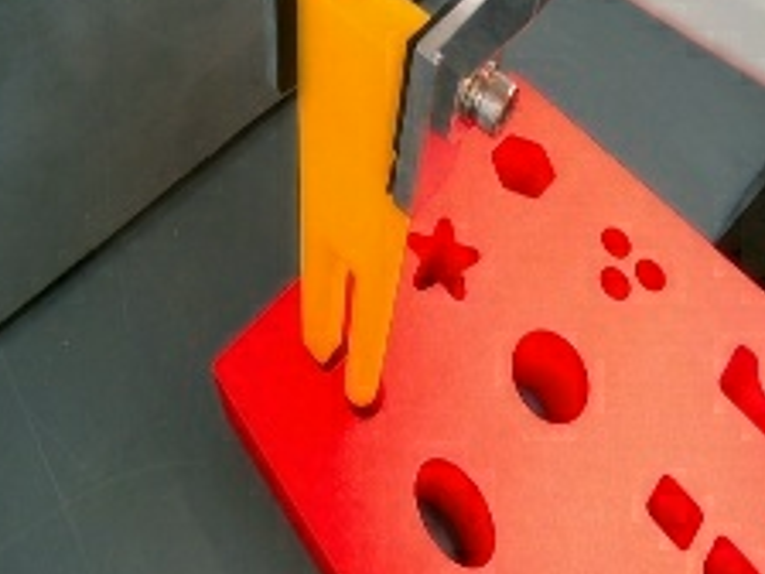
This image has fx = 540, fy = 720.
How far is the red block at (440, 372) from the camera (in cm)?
26.1
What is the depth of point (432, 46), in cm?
10.8
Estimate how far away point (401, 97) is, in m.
0.123
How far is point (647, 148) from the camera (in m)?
0.379
